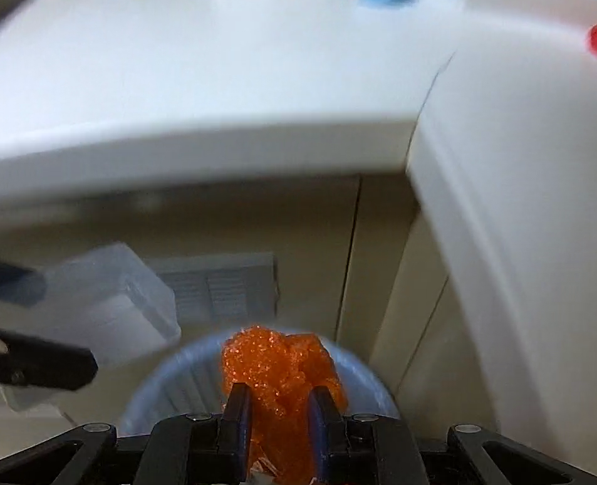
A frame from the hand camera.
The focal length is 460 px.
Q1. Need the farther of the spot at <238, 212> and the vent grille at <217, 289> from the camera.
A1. the vent grille at <217, 289>

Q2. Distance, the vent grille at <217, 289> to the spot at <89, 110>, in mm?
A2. 179 mm

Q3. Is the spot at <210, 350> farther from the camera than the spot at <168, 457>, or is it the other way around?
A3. the spot at <210, 350>

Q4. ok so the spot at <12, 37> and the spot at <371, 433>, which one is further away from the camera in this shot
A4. the spot at <12, 37>

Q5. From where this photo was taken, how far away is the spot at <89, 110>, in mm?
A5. 264 mm

